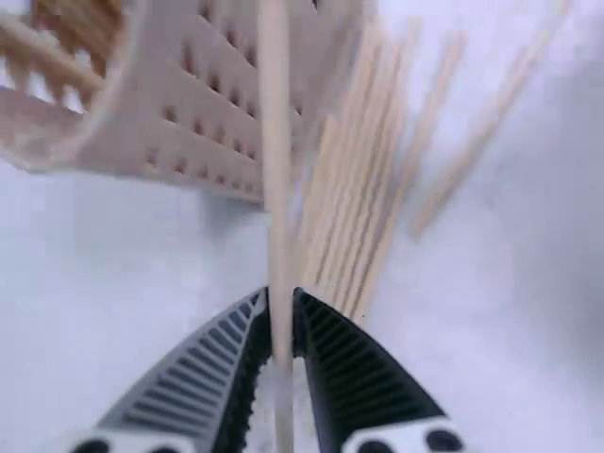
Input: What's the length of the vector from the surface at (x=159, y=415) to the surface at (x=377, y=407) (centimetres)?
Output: 4.3 cm.
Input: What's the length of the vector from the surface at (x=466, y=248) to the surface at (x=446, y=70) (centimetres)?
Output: 9.5 cm.
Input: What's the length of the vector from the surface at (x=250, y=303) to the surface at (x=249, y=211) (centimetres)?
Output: 13.5 cm.
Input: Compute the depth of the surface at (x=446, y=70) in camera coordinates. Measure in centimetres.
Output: 22.7 cm.
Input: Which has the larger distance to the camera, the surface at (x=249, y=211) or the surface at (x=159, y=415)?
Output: The surface at (x=249, y=211).
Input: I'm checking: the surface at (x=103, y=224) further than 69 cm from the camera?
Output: No.
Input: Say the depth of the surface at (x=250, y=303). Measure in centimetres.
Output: 12.6 cm.
